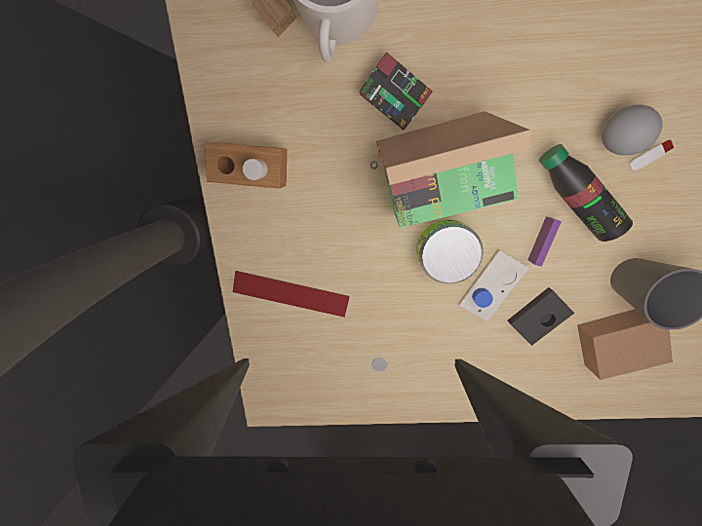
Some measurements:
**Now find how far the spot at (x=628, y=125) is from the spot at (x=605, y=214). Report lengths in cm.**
10

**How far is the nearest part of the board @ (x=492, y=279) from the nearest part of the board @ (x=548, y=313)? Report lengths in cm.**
3

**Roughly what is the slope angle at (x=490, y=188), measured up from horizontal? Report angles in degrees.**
0

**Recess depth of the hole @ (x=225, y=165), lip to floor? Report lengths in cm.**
3

